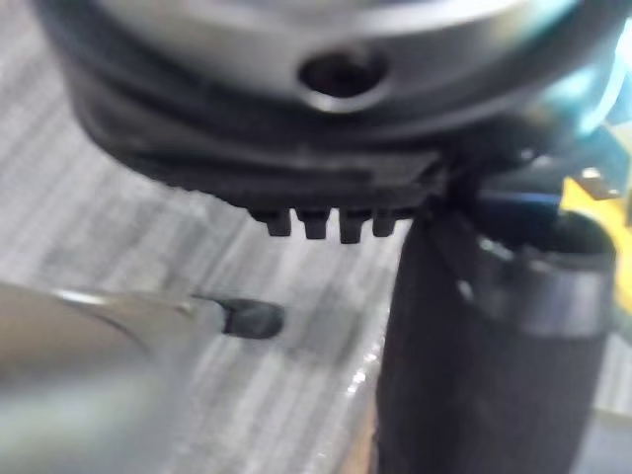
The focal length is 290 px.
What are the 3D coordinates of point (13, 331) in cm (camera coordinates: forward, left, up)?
(11.7, 12.8, -3.1)

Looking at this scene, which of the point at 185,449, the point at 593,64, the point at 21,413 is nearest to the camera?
the point at 593,64

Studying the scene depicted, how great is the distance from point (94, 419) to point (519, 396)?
0.169 m

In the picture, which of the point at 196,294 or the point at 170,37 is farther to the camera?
the point at 196,294

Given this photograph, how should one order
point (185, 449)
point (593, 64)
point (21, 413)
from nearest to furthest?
point (593, 64), point (21, 413), point (185, 449)

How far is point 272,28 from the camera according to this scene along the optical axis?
1.49 inches

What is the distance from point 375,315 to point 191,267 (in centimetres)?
36.6

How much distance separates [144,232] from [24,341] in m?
0.473

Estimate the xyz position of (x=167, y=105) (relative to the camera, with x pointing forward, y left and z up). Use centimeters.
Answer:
(4.6, 2.5, 2.4)

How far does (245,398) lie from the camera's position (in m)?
0.539

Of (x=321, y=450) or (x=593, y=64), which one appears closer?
(x=593, y=64)

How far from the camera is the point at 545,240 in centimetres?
4.1

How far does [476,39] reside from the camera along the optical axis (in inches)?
1.50

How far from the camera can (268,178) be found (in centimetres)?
6.2

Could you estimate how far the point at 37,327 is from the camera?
0.129 m

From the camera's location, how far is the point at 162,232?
1.764ft

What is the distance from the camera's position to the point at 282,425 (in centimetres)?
55.4

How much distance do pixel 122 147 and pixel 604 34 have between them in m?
0.075

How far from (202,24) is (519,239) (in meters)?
0.051

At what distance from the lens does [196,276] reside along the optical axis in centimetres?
54.1

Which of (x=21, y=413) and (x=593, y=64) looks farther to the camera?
(x=21, y=413)

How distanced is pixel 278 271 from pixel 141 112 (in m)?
0.524

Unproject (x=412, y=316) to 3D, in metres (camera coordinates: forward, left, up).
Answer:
(0.056, -0.016, -0.012)
